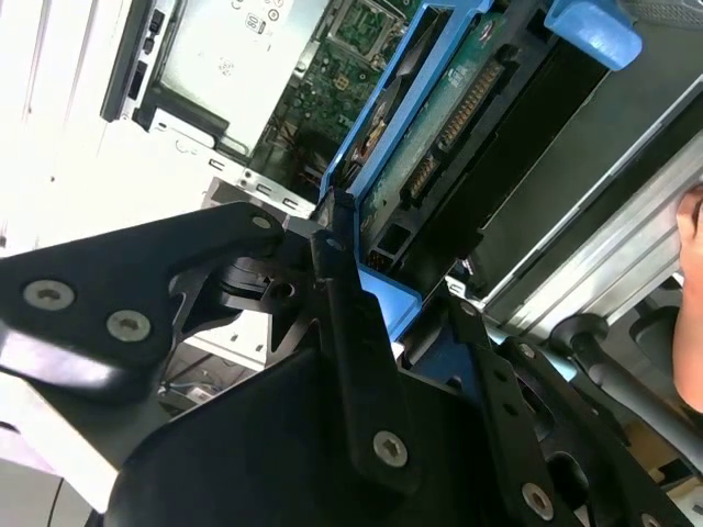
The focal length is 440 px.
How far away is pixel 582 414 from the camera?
0.332 ft

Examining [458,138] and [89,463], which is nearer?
[89,463]

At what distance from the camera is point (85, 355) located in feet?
0.200

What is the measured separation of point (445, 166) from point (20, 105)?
0.528 metres

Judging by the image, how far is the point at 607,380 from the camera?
22.27 inches

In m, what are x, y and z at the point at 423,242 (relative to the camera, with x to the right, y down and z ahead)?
(0.022, -0.006, 0.128)

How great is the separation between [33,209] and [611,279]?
2.452ft

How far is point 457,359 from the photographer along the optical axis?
0.345 ft

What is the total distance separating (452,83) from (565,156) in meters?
0.321

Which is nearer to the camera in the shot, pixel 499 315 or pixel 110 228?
pixel 499 315

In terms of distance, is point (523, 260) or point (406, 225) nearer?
point (406, 225)

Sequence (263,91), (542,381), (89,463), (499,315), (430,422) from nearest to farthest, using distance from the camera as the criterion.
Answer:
(89,463)
(430,422)
(542,381)
(263,91)
(499,315)

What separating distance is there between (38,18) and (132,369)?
1.667 ft

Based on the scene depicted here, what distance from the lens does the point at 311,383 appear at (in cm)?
7.8

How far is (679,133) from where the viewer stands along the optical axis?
299 millimetres

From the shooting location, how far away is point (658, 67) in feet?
1.102

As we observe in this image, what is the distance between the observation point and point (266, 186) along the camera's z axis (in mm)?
324

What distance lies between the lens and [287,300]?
0.111 meters

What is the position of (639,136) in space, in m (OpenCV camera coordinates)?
(0.207, -0.089, 0.308)

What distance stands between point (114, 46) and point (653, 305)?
2.648ft

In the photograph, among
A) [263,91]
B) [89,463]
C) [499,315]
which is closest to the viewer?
[89,463]

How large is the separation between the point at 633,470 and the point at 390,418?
59 mm

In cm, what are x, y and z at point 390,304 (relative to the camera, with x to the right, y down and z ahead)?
(1.2, 1.3, 12.9)
